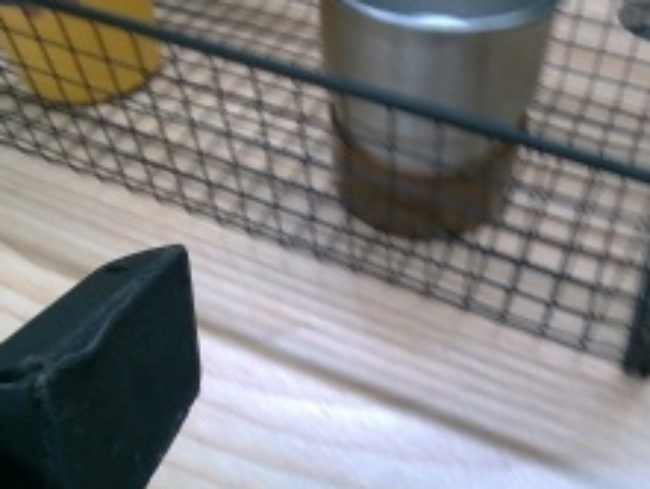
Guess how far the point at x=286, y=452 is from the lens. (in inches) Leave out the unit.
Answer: 7.1
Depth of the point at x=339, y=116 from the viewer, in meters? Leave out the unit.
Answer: 0.200
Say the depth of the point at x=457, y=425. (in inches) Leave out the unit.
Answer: 7.1
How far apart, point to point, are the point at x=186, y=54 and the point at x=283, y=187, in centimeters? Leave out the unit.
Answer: 10.5
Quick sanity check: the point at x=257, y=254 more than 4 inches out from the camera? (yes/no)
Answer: Yes.
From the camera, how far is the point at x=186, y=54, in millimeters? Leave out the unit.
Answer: 312
